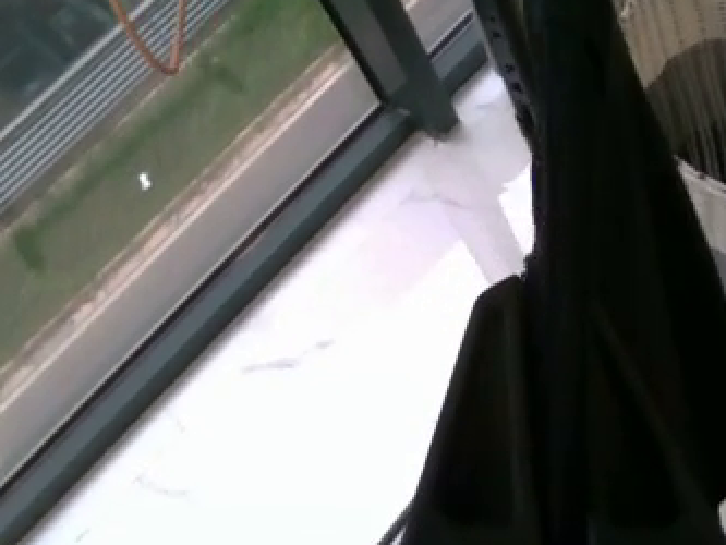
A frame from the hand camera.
Depth of the surface at column 245, row 493 from the viewer (metres)? A rough figure will do.

1.3 m

Which lies at the greater depth: the surface at column 140, row 73 or the surface at column 659, row 40?

The surface at column 140, row 73

From this vantage point, how far off is the surface at column 445, row 321 (metres)? A rough figure will do.

1.3 m

